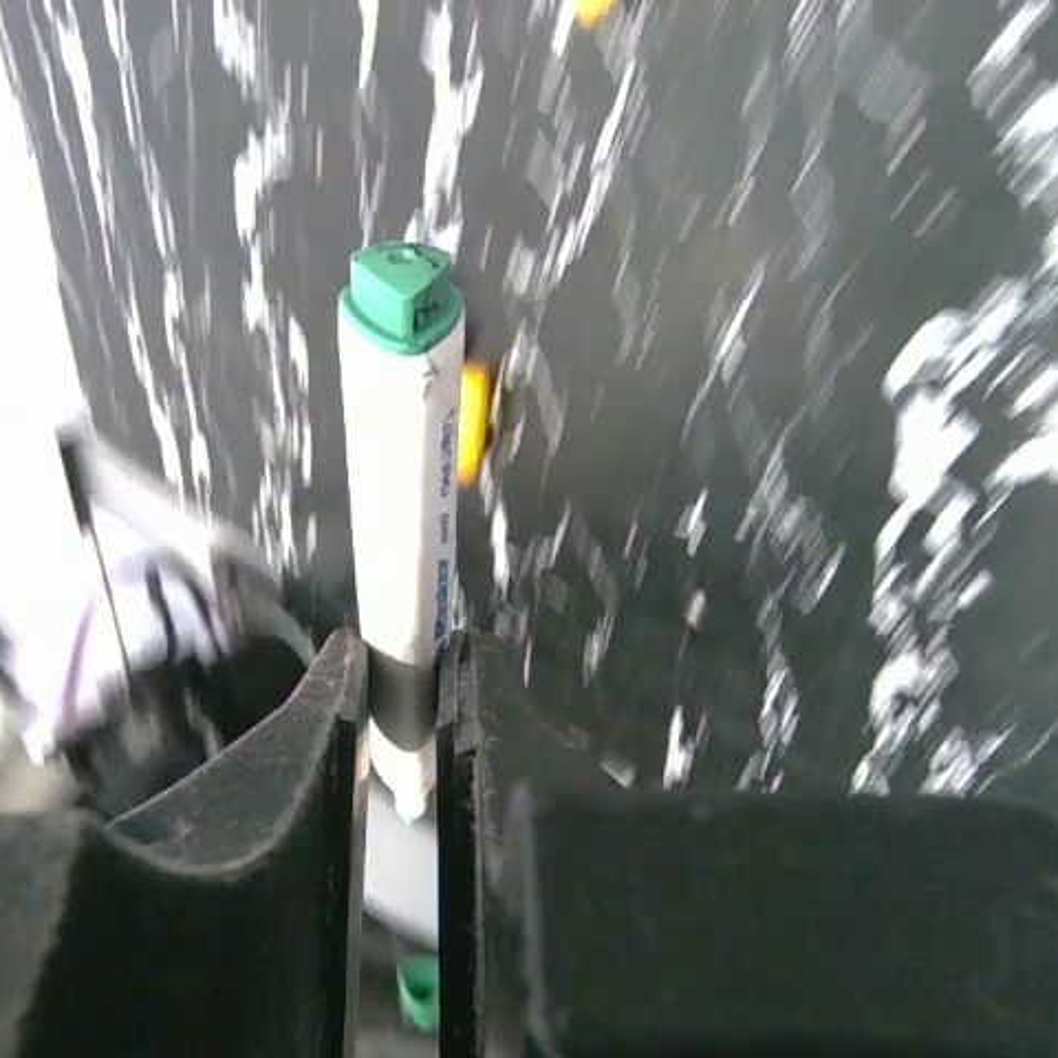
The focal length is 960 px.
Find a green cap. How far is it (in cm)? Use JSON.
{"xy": [400, 298], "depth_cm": 9.5}
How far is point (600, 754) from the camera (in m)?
0.416
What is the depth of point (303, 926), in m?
0.061
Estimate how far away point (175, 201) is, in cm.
49.5
